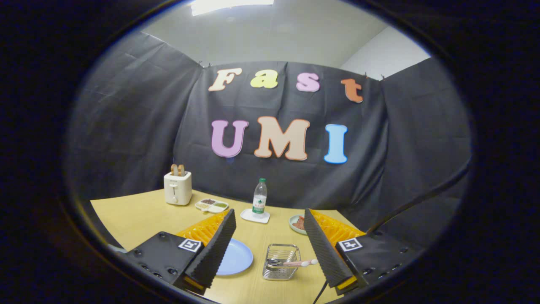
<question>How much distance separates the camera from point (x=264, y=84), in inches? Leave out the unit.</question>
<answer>35</answer>
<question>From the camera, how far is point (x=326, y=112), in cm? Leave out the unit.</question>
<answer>82</answer>
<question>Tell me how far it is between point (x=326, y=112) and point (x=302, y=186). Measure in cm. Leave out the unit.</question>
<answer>58</answer>
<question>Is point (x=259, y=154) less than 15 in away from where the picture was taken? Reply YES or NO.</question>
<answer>NO</answer>
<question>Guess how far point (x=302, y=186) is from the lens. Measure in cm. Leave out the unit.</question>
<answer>85</answer>
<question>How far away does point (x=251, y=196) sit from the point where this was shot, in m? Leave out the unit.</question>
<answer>0.91</answer>
